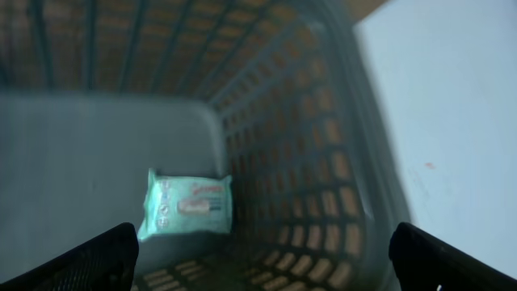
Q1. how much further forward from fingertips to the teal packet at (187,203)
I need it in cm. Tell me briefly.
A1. It's 19.8 cm.

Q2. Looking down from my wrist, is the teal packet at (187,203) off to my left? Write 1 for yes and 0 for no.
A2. 1

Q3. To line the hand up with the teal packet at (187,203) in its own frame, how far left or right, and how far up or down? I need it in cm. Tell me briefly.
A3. Move 9.3 cm left and 14.2 cm down.

